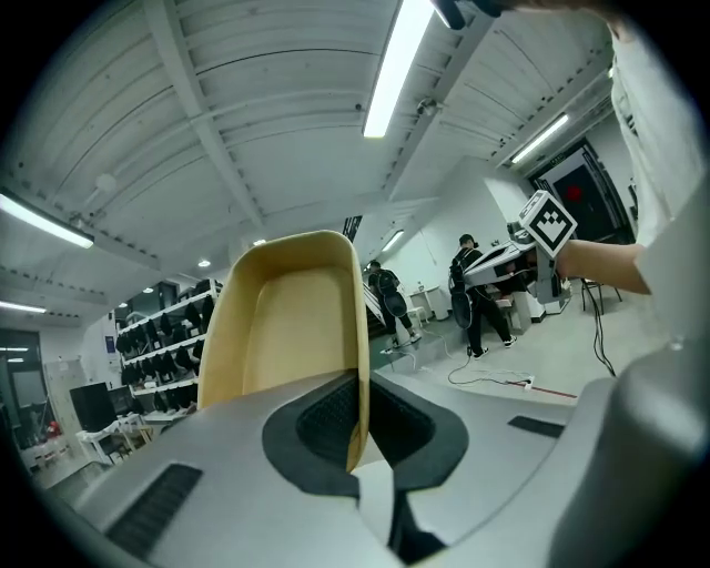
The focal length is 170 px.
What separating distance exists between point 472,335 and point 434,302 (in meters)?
1.86

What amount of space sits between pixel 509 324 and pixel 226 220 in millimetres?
4564

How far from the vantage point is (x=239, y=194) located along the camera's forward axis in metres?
1.50

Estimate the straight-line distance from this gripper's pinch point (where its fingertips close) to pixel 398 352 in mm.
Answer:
2864

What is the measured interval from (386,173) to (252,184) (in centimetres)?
190.1

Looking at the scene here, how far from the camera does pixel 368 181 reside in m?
2.37

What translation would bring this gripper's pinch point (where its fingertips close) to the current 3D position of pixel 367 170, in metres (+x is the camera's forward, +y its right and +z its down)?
(2.014, 0.131, -1.695)

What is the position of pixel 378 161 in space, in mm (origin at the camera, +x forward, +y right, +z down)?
(2004, 288, -1710)

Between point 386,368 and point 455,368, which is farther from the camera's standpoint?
point 386,368

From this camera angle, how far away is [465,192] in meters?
2.48

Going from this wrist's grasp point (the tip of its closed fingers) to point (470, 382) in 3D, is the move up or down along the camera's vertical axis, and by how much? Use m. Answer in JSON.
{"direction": "down", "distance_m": 1.038}

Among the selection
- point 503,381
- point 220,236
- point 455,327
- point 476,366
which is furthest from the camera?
point 455,327

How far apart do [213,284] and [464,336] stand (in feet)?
12.51

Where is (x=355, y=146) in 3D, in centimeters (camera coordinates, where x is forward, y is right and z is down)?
(166.6, -2.9, -164.4)

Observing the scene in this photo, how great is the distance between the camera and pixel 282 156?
1.47 m

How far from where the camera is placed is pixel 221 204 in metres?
1.69

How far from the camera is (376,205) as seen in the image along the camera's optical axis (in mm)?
2703

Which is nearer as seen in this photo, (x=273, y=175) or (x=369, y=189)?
(x=273, y=175)

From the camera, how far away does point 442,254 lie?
3.48 metres

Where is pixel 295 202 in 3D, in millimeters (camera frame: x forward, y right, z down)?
(2277, -932, -1236)

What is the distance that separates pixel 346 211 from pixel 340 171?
26.72 inches

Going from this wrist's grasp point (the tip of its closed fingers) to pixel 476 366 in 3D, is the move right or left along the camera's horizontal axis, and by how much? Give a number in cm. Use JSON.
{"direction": "right", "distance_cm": 148.3}

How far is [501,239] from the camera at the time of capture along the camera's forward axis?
2137mm

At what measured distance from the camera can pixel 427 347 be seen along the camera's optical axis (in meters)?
2.49

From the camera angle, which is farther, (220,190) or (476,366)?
(476,366)

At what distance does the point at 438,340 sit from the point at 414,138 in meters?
2.95

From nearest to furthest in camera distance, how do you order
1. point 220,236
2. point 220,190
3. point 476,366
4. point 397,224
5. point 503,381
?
point 503,381 → point 220,190 → point 476,366 → point 220,236 → point 397,224
